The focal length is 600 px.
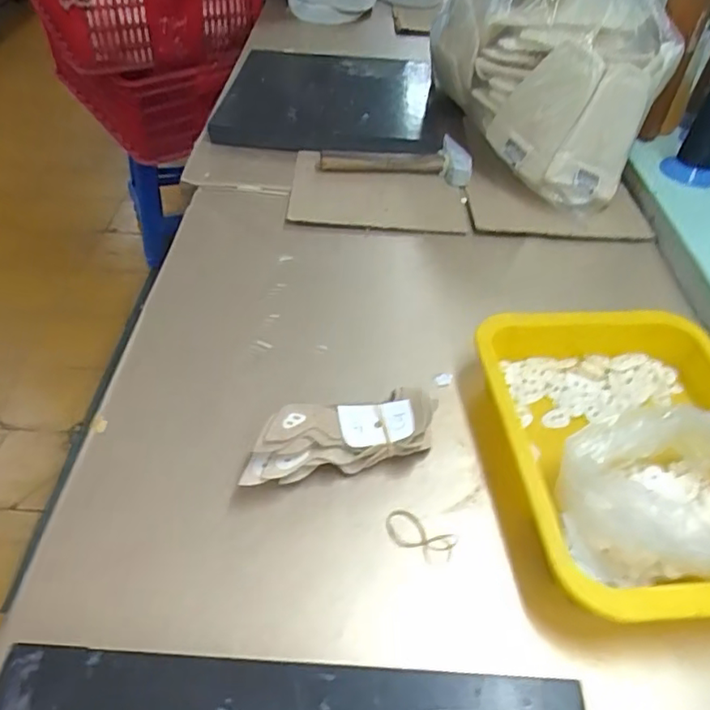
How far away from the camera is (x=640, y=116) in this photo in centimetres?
67.1

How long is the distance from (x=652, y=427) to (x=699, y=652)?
142 mm

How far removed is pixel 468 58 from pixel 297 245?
32.6 centimetres

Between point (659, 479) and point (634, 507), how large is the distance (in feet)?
0.285

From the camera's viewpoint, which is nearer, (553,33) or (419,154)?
(553,33)

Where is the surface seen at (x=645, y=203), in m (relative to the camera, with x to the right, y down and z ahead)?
(0.333, -0.174, 0.691)

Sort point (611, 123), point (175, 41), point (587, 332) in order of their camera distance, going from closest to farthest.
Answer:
1. point (587, 332)
2. point (611, 123)
3. point (175, 41)

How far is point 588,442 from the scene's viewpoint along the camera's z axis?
41.0 centimetres

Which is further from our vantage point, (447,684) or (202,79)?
(202,79)

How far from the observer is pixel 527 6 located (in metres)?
0.667

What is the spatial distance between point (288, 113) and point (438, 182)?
0.849 ft

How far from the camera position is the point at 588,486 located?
38.8cm

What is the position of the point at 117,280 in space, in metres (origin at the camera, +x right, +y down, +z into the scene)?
(-0.659, -0.208, 1.679)

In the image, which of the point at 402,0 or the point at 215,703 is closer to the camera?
the point at 215,703

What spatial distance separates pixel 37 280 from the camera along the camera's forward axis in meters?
1.633

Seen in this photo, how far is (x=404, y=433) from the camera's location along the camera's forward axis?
434mm

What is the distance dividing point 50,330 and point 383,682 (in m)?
1.477

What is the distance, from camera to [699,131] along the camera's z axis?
2.280 ft

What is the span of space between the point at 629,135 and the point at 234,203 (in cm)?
44.9

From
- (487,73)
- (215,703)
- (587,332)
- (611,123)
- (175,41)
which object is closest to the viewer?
(215,703)

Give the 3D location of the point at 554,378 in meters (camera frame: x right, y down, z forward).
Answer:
(0.167, 0.020, 0.503)

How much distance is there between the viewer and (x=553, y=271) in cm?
64.5

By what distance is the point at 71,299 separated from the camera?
1.591 metres
